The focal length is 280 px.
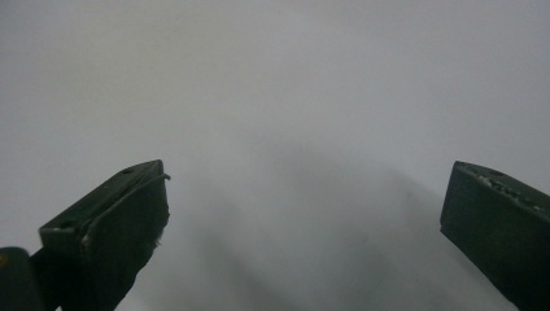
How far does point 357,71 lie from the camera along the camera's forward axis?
0.180 meters

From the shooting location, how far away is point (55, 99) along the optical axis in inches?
7.42

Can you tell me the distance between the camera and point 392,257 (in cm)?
11.7

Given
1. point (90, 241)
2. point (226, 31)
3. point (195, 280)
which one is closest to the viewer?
point (90, 241)

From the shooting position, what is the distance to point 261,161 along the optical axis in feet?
0.487

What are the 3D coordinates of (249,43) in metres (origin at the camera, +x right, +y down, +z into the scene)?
(-0.018, -0.082, 0.206)

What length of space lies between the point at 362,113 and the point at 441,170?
50mm

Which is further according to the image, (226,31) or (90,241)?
(226,31)

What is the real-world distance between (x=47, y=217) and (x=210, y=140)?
89mm

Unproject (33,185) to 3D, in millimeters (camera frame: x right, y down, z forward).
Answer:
(-130, 17, 151)

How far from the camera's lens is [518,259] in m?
0.063

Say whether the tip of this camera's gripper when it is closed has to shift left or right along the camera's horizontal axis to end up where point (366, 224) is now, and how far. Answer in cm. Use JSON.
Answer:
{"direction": "right", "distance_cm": 3.2}

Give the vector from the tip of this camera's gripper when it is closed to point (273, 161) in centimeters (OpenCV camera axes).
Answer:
(-1.0, -0.3, 3.5)

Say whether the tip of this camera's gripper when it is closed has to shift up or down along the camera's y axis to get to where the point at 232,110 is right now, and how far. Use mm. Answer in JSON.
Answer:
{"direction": "up", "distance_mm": 33}

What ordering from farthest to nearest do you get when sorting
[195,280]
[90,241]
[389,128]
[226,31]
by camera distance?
[226,31]
[389,128]
[195,280]
[90,241]

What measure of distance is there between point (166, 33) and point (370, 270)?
218mm

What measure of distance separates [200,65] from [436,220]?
17.0 cm

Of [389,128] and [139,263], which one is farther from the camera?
[389,128]

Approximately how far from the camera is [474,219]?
74 mm

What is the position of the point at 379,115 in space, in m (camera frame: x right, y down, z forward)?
(0.059, -0.022, 0.159)

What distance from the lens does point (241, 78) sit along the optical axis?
0.607 feet

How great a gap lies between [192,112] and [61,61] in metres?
0.126

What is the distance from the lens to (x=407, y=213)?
127 millimetres

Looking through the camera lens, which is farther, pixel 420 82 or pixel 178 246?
pixel 420 82

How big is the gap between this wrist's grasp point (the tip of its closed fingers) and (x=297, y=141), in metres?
0.044

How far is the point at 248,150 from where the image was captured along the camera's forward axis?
0.501ft
